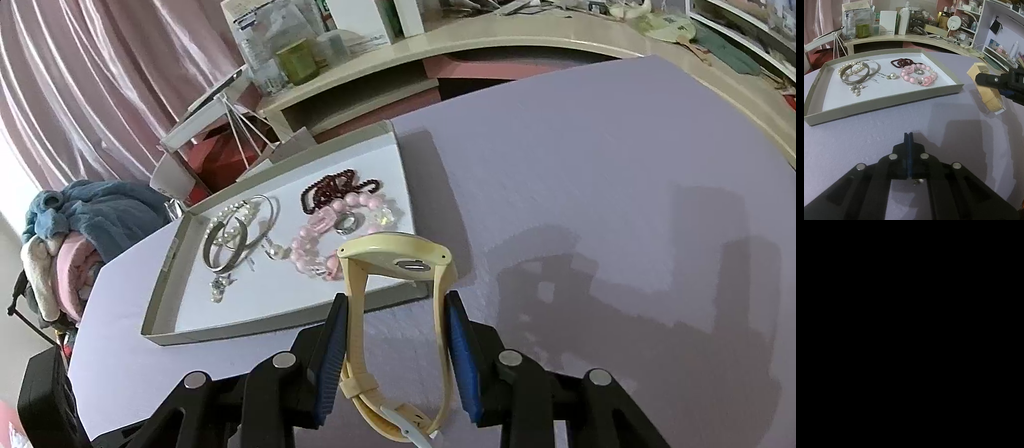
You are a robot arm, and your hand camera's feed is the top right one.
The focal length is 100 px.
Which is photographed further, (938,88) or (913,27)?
(913,27)

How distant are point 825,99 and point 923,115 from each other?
0.185m

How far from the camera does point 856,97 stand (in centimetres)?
16.0

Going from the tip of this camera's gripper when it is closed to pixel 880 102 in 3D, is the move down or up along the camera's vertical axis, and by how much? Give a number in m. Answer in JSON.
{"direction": "up", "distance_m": 0.046}

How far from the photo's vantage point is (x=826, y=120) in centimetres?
11.4

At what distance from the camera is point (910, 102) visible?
0.558 feet

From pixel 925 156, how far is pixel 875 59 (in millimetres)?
273

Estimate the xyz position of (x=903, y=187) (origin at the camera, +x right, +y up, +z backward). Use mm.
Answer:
(-10, -85, -91)

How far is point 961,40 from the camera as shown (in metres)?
0.722

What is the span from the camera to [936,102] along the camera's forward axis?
180 mm

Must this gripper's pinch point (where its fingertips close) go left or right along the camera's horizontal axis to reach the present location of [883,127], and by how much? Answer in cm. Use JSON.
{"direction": "left", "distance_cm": 3.3}

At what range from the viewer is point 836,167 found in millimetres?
85

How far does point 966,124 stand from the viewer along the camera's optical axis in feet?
0.529

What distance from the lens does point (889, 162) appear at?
0.237 feet

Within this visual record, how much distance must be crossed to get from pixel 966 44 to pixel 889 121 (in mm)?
954

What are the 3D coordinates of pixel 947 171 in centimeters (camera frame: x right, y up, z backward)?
(2.6, -4.6, -6.6)

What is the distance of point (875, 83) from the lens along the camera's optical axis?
188 millimetres

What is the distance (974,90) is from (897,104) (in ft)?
0.680

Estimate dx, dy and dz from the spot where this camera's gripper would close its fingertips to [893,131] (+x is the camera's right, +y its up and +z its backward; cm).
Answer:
(-1.9, 0.7, -0.3)

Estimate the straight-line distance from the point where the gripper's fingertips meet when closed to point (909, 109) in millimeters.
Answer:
48

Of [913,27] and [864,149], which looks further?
[913,27]

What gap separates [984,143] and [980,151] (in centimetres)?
2.2

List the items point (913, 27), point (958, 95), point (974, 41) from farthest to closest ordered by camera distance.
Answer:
point (913, 27) > point (974, 41) > point (958, 95)

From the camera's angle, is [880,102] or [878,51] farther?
[878,51]

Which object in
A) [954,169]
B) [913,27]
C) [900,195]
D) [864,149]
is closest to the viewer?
[954,169]

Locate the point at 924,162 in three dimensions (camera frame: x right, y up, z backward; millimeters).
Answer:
(8, -41, -73)

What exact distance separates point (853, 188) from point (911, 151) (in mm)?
57
